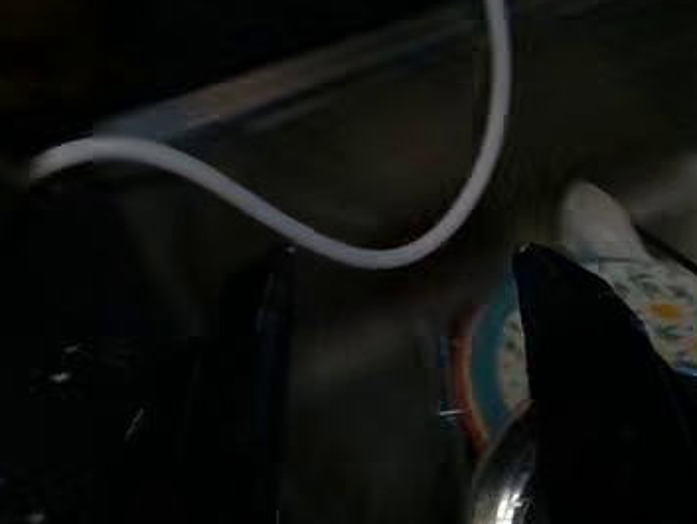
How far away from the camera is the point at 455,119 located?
0.488 meters

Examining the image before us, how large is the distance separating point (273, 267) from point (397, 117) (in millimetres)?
373

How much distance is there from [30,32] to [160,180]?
102 mm

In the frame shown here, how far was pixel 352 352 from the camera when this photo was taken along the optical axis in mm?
500

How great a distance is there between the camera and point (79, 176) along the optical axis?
13.70 inches

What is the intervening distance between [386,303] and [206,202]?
16.2cm

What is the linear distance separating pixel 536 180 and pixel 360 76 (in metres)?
0.174

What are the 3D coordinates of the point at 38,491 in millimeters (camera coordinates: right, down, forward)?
(-86, 63, 224)

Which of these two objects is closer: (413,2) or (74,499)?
(74,499)

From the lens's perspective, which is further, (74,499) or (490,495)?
(490,495)

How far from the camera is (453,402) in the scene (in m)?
0.463

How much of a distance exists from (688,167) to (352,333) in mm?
305

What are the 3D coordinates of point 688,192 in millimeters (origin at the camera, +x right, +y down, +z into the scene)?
(261, -53, 601)

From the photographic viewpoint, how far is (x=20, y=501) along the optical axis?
222mm

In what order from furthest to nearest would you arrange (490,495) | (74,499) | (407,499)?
(407,499) > (490,495) > (74,499)

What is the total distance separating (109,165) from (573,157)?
1.107 ft

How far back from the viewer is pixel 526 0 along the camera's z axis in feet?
1.554

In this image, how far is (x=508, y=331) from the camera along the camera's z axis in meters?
0.476

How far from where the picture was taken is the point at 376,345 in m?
0.507

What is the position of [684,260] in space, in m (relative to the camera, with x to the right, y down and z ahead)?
(0.237, -0.002, 0.557)

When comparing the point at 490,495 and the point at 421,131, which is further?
the point at 421,131

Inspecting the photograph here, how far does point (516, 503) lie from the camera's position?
34.1cm

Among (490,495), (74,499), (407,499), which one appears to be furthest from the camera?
(407,499)
